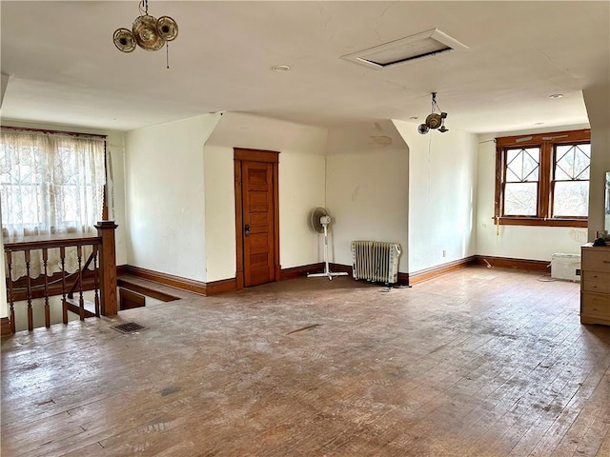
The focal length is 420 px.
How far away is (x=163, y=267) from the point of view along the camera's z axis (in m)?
6.80

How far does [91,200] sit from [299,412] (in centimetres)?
580

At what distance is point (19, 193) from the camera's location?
6199 millimetres

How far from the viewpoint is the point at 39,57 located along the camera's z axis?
10.9ft

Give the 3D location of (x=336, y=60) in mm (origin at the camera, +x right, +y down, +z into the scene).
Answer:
(259, -1365, 3395)

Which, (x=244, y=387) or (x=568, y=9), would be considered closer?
(x=568, y=9)

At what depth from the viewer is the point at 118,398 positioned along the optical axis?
2.99m

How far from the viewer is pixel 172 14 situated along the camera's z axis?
2527 mm

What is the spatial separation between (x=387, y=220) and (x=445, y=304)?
6.05 feet

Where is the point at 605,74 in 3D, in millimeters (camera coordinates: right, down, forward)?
(2846, -1457, 3959)

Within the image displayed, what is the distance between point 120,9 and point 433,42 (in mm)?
2098

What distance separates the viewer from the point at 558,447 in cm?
237

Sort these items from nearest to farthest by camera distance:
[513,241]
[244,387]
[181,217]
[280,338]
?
[244,387]
[280,338]
[181,217]
[513,241]

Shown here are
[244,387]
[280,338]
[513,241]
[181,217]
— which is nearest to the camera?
[244,387]

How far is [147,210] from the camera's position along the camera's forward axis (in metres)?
7.07

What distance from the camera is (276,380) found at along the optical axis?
3.26 meters

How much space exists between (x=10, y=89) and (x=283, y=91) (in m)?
2.81

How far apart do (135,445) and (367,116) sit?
15.7ft

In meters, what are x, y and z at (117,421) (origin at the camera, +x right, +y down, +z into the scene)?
(-1.20, 1.24, 2.69)

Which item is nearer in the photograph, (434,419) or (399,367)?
(434,419)

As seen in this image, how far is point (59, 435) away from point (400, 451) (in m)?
2.03

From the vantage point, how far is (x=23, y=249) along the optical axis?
4.45 meters
